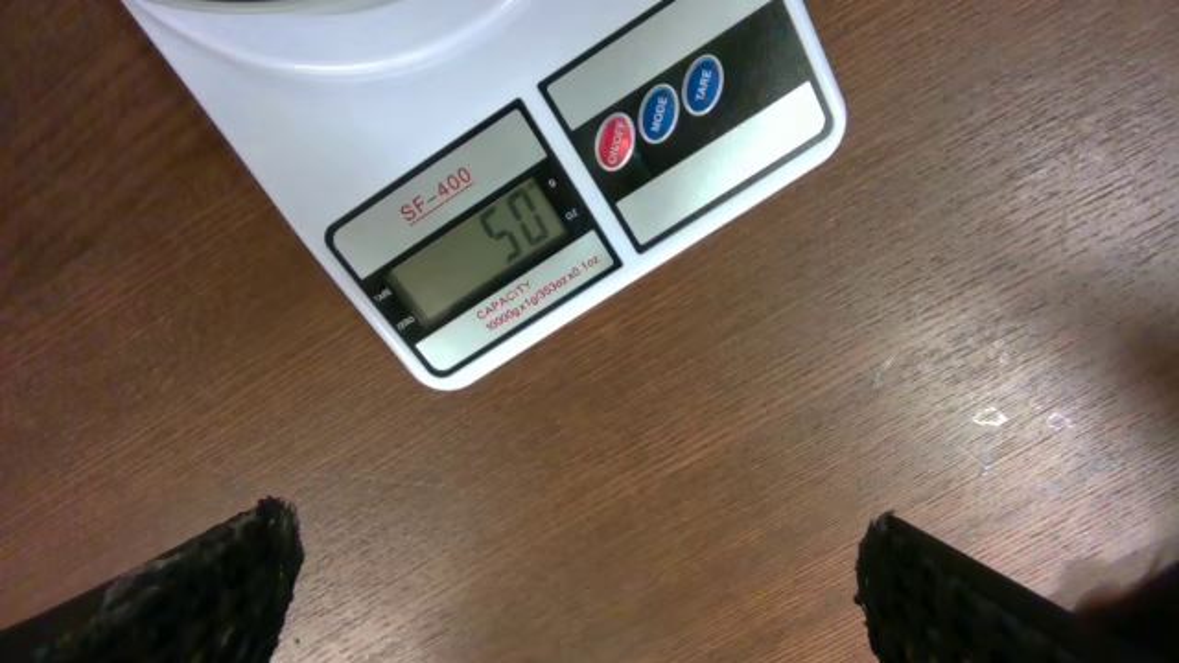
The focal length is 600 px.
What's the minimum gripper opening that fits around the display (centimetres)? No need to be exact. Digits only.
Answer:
2
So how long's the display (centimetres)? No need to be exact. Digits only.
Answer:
5
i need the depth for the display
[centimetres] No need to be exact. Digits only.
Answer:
17
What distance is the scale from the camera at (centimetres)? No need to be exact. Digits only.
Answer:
17
